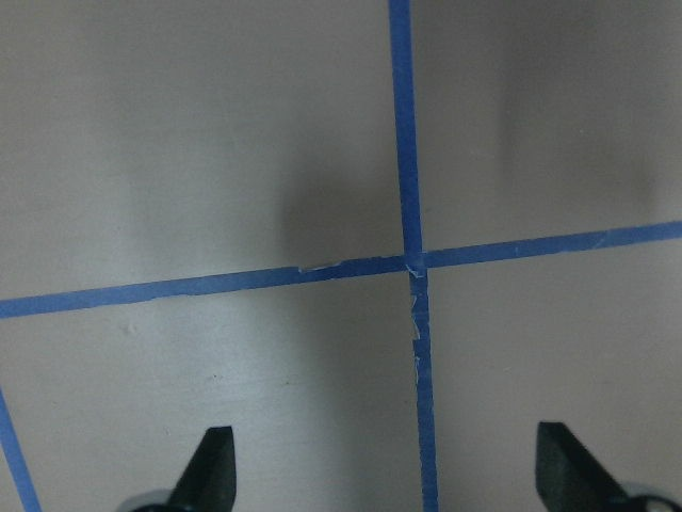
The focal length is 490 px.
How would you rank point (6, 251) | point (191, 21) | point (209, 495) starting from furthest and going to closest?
1. point (6, 251)
2. point (191, 21)
3. point (209, 495)

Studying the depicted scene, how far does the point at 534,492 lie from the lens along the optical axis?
1.050ft

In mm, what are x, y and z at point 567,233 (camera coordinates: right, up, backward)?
(122, 14, -270)

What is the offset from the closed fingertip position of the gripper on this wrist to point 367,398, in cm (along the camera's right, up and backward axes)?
(0.1, -2.5, -13.1)

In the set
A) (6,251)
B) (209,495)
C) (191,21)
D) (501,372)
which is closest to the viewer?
(209,495)

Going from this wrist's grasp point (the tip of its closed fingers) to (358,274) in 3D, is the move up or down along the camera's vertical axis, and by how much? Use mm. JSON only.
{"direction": "up", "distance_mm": 48}

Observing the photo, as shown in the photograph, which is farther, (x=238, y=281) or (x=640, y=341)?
(x=640, y=341)

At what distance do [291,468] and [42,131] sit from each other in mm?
230

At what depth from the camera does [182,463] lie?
0.295m

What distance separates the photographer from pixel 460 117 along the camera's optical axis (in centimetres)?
24.8

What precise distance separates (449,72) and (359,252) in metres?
0.101

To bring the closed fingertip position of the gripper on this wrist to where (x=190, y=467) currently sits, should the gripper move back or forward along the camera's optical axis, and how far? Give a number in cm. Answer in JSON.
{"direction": "back", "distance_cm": 3.9}

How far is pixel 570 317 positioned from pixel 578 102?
11.9 cm

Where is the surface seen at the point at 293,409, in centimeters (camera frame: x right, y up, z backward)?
(-2.9, -8.9, -29.0)

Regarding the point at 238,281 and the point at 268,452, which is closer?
the point at 238,281

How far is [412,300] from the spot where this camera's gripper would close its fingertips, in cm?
12.3

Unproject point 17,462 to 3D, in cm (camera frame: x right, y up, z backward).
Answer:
(-19.1, -12.0, -28.8)

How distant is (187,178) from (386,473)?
0.211 m

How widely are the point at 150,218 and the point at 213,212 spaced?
32mm

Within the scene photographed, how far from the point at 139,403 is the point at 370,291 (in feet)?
0.482

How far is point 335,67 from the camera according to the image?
9.34 inches

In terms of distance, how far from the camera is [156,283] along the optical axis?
26.2 cm

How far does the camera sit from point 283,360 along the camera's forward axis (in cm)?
28.0

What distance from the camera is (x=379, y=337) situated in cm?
28.0

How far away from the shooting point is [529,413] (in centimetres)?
30.2

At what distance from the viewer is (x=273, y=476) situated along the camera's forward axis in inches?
11.91

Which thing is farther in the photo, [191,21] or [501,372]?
[501,372]
